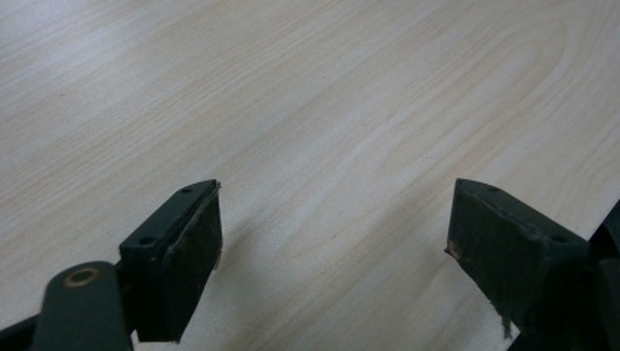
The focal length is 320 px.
For the spot at pixel (15,136) and the spot at pixel (166,40), which is farther from the camera?
1: the spot at pixel (166,40) 2: the spot at pixel (15,136)
1
What's the range from the camera to the spot at pixel (600,150)?
1: 21.4 centimetres 2: 13.0 centimetres 3: 4.8 centimetres 4: 7.9 centimetres
2
Distance of the spot at pixel (166,40) relative to the spot at pixel (15,136)?
1: 35.5 centimetres 2: 16.4 centimetres 3: 7.6 centimetres 4: 76.8 centimetres
3
